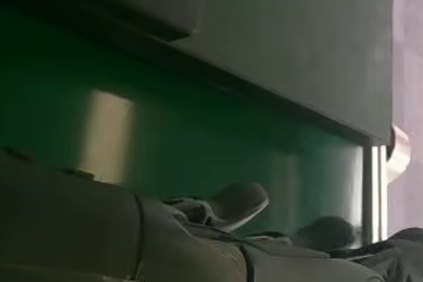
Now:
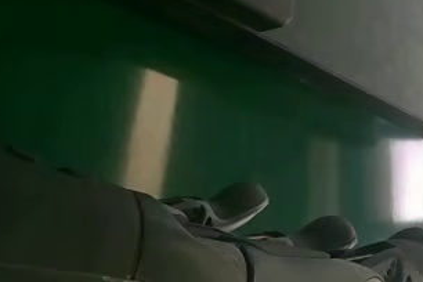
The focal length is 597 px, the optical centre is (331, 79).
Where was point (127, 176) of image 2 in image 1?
hidden
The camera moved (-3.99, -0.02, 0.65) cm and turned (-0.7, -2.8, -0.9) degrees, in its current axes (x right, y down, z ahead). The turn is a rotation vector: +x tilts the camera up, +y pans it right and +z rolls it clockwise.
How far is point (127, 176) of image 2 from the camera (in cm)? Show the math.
Same point in image 1: hidden, so can't triangulate
Estimated depth ≈ 35.4 cm
